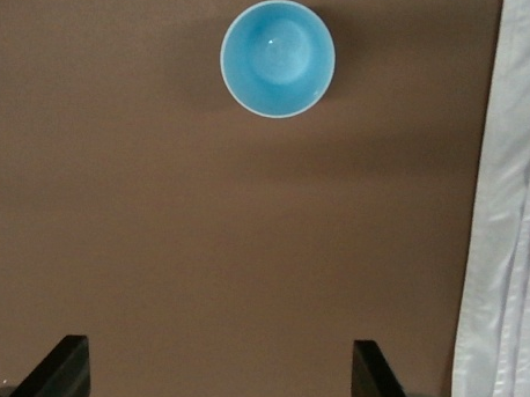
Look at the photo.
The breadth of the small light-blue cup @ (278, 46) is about 8 cm.
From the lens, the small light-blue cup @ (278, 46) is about 36 cm away.
